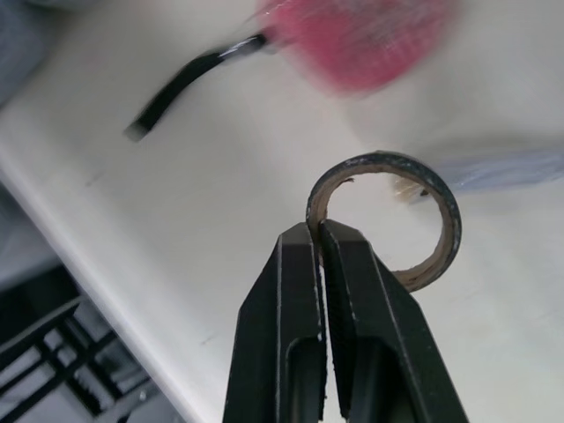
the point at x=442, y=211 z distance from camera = 8.6cm
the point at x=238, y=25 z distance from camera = 13.9cm
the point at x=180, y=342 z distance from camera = 17.8cm
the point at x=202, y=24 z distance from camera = 14.1cm
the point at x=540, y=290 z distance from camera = 14.0cm
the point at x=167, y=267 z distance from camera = 16.9cm
